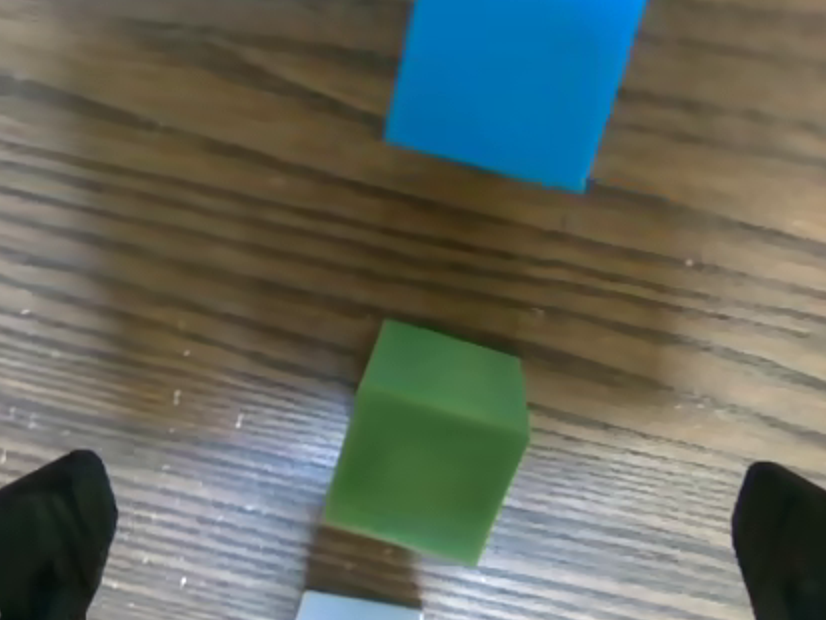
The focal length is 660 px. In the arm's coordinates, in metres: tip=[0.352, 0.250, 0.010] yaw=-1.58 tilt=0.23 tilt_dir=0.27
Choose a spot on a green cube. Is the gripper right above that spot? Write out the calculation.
Green cube: pixel (431, 441)
Going straight down, the gripper lands at: (421, 493)
Offset right in the picture ≈ 0.001 m
Offset up in the picture ≈ 0.011 m
Picture right, in the arm's axes = (cos(yaw), sin(yaw)) = (cos(-1.58), sin(-1.58)) = (-0.009, -1.000)
Picture up, in the arm's axes = (-sin(yaw), cos(yaw)) = (1.000, -0.009)
Move = offset right × picture right + offset up × picture up = 0.001 × (-0.009, -1.000) + 0.011 × (1.000, -0.009) = (0.011, -0.001) m
Target = tip + move = (0.352, 0.250) + (0.011, -0.001) = (0.363, 0.249) m
Distance to move = √(0.011² + (-0.001)²) = 0.011 m
Lined up (within 0.02 m)? 0.011 < 0.02, so yes
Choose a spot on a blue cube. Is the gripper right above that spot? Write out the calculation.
Blue cube: pixel (517, 57)
Going straight down, the gripper lands at: (421, 493)
Offset right in the picture ≈ 0.010 m
Offset up in the picture ≈ 0.062 m
Picture right, in the arm's axes = (cos(yaw), sin(yaw)) = (cos(-1.58), sin(-1.58)) = (-0.009, -1.000)
Picture up, in the arm's axes = (-sin(yaw), cos(yaw)) = (1.000, -0.009)
Move = offset right × picture right + offset up × picture up = 0.010 × (-0.009, -1.000) + 0.062 × (1.000, -0.009) = (0.062, -0.011) m
Target = tip + move = (0.352, 0.250) + (0.062, -0.011) = (0.414, 0.239) m
Distance to move = √(0.062² + (-0.011)²) = 0.063 m
Lined up (within 0.02 m)? 0.063 ≥ 0.02, so no
